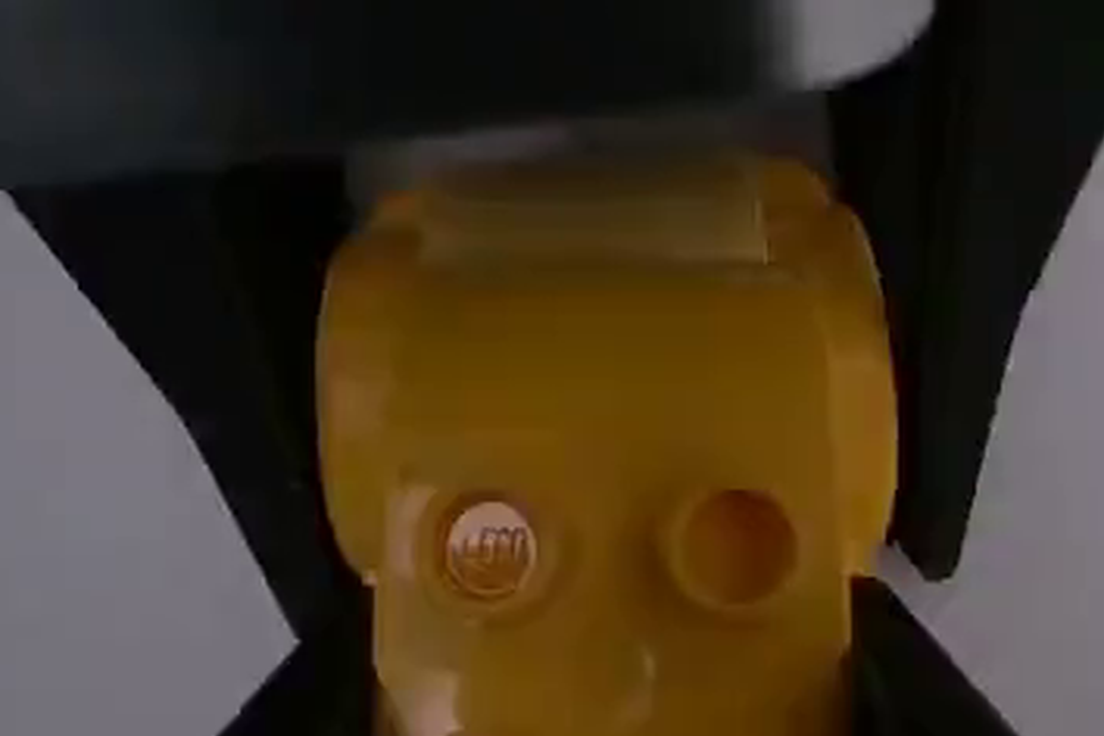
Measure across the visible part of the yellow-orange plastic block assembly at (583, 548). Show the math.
Real size ≈ 3.8 cm
Edge pixels: (344, 548), (877, 548)
Size in the image = 877 - 344 = 533 px
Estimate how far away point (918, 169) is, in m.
0.103
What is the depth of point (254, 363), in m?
0.104
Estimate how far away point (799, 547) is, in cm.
7.8
